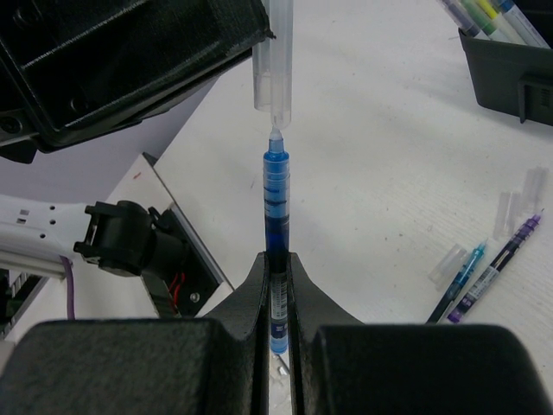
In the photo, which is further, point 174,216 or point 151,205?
point 151,205

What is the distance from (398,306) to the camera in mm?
325

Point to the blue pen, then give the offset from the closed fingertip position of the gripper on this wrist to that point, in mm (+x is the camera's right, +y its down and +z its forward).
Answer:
[276,191], offset (-1, -25, -27)

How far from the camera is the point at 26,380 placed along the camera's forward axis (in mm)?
30

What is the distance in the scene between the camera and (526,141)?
0.31m

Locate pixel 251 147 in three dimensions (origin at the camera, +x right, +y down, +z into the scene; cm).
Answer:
(-5.0, -10.1, 52.8)

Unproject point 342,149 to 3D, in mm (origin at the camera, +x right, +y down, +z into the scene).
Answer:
(75, -80, 428)

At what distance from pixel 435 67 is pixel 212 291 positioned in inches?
15.42

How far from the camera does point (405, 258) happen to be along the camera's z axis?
13.27 inches

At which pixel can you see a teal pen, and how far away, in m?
[458,280], 0.298 m

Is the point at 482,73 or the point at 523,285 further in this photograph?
the point at 482,73

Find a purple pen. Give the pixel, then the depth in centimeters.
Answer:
(500, 260), 28.5 centimeters

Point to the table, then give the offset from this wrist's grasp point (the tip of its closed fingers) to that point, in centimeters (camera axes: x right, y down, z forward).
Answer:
[389, 156], offset (12.2, -8.3, 23.8)

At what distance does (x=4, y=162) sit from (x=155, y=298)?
356 millimetres

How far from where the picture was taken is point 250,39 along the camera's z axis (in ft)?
0.29

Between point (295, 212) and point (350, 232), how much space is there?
0.08 m

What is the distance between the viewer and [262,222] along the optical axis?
1.514 feet

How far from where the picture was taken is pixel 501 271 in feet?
0.94

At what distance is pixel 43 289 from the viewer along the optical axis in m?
0.75

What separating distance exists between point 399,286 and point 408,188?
10.4cm
